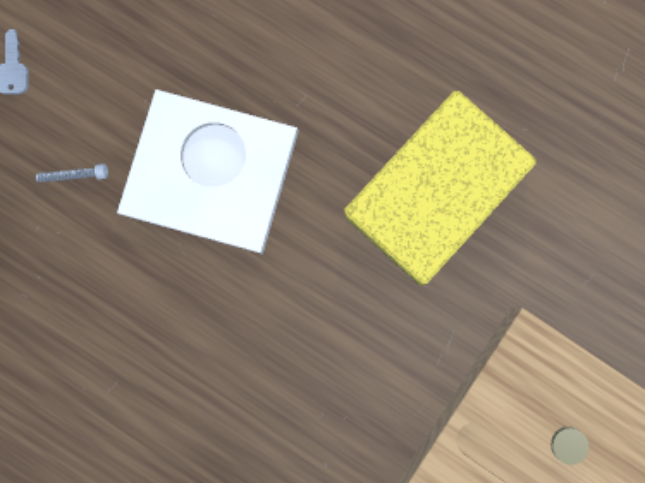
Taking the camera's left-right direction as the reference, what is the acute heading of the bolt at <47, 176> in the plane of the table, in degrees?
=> around 5 degrees
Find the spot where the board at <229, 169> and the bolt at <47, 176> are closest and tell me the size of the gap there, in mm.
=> around 15 mm
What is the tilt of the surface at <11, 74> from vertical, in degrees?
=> around 89 degrees
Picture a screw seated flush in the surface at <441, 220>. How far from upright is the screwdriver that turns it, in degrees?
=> around 0 degrees
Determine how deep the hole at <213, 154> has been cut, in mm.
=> around 6 mm
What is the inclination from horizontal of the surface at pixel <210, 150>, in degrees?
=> around 0 degrees
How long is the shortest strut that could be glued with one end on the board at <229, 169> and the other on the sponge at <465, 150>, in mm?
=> around 45 mm
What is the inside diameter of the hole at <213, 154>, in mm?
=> around 41 mm
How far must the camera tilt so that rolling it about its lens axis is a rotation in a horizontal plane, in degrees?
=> around 6 degrees
